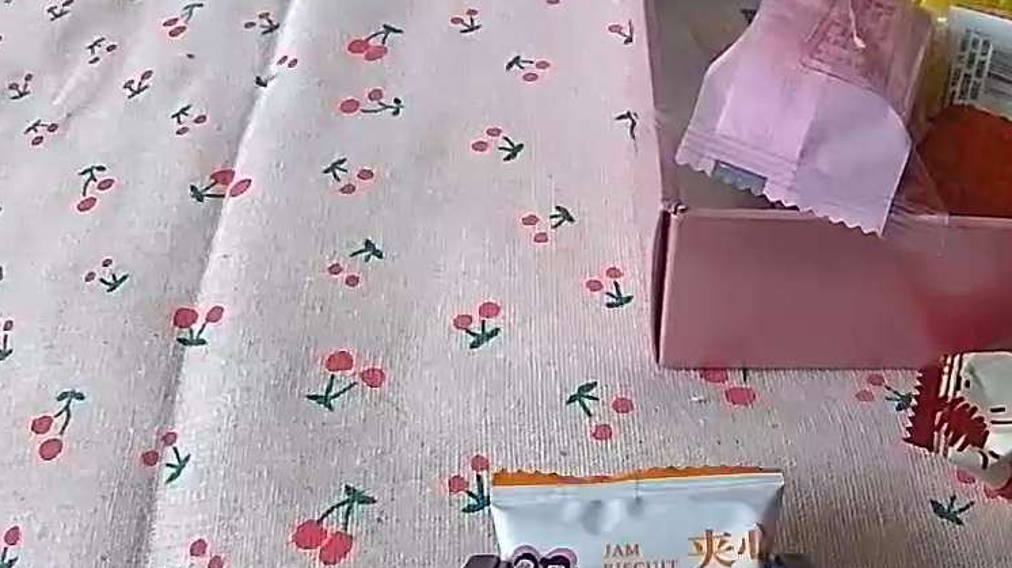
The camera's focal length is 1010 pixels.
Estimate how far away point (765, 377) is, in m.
0.199
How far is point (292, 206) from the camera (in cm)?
22.9
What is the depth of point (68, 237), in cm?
22.4
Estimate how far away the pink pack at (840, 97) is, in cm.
17.9
